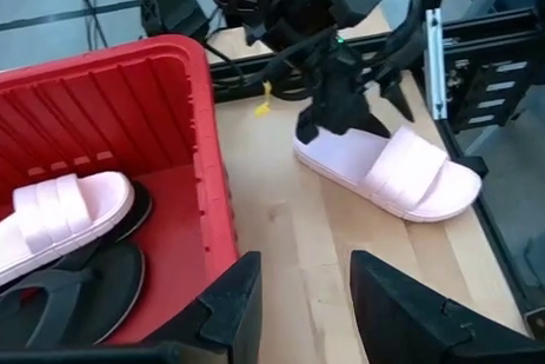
If I push the pink slide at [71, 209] from its left side, will it move away from the centre or toward the centre of the photo?
toward the centre
From the wrist camera's view, which side of the black flip-flop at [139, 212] faces away from the gripper: right or left?
left
